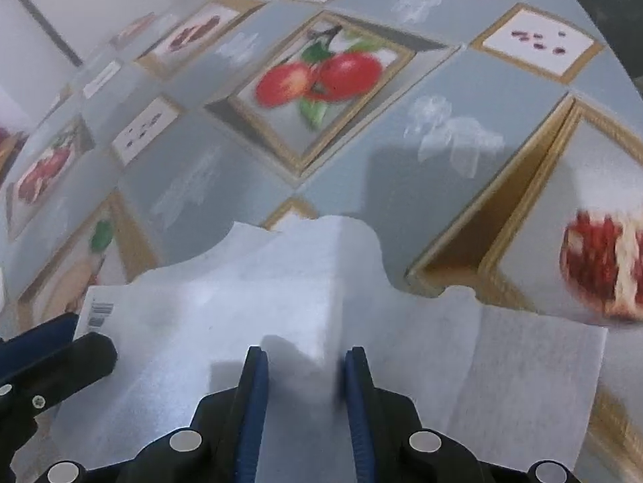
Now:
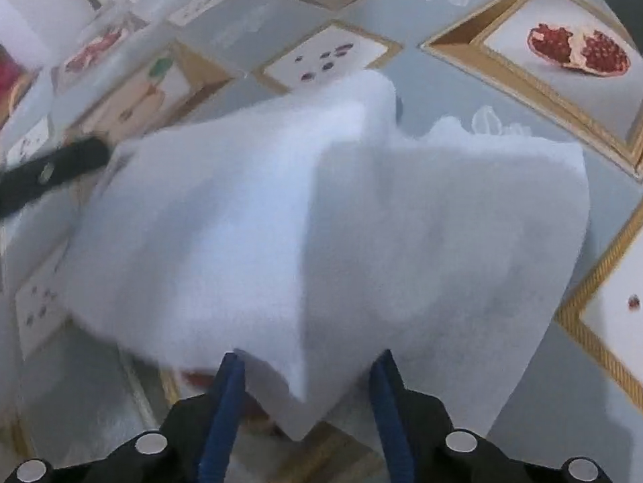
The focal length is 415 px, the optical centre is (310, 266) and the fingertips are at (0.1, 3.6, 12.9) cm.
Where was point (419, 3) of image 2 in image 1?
[410, 168]
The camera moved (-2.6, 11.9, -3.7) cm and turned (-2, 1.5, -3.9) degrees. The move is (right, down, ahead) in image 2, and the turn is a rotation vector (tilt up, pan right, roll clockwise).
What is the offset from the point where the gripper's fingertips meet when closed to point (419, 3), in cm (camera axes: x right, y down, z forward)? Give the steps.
In image 1: (410, 168)
Lens distortion: too large to triangulate
Depth by eye ≈ 22.0 cm
Right of the camera ≈ 7.0 cm
Down from the camera ≈ -16.8 cm
From the fingertips = (right, down, depth) − fingertips = (7.0, -16.8, 22.0) − (0.1, 3.6, 12.9) = (6.9, -20.4, 9.1) cm
If I closed now, would that point be between the fingertips? no
